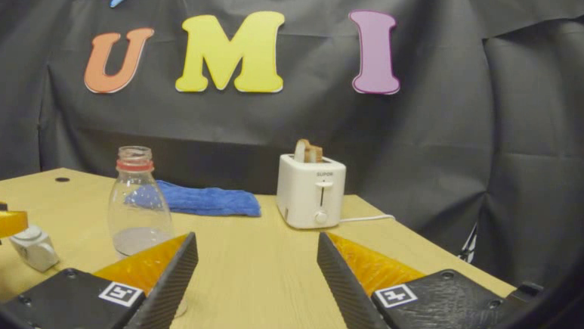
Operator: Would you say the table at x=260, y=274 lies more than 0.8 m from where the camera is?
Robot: no
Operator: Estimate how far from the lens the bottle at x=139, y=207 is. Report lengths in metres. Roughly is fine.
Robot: Around 0.17 m.
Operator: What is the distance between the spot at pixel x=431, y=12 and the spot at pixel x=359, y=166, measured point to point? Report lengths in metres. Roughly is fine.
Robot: I'd say 0.68 m.
